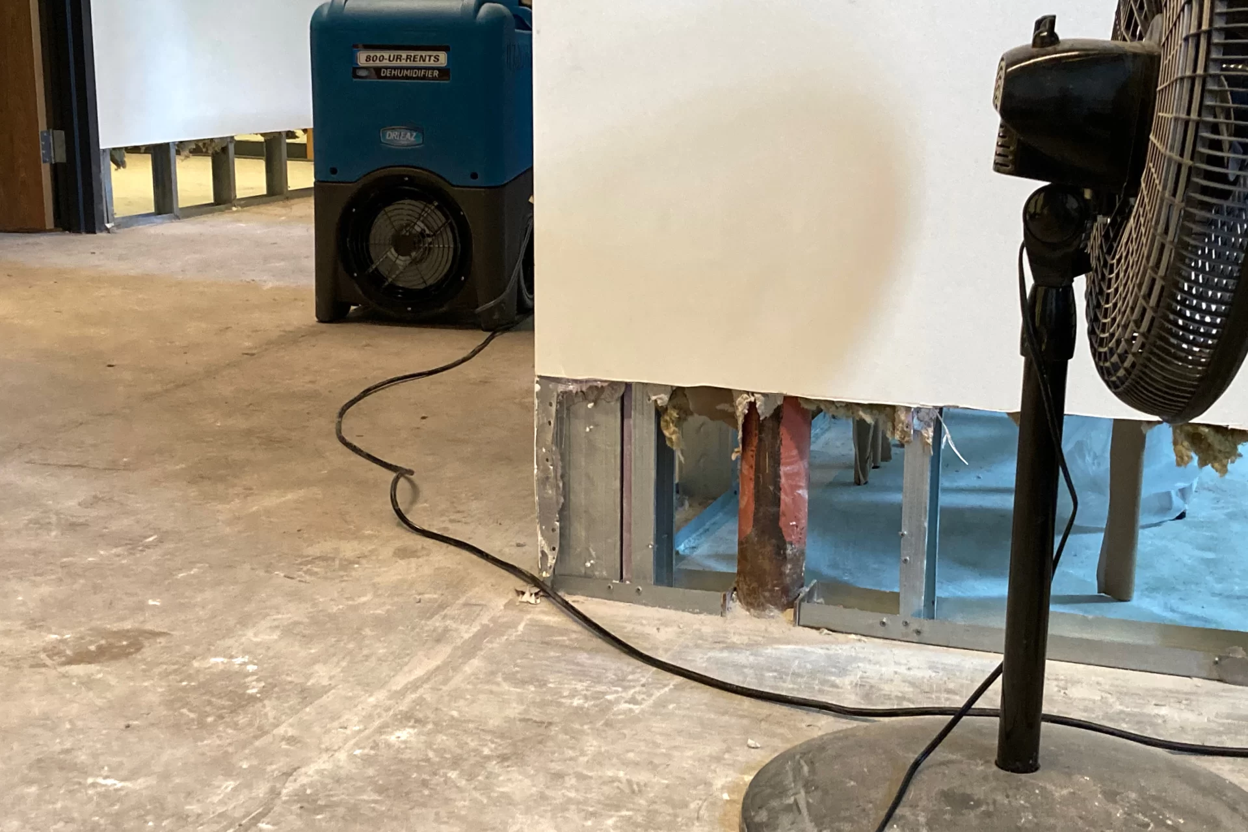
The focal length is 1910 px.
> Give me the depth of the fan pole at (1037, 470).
207.5 cm.
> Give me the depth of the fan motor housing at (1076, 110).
186.5 cm.
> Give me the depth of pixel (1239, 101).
165.7 cm.
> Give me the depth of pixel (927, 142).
246.0 cm.
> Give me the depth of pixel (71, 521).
301.7 cm.
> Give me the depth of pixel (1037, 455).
207.4 cm.
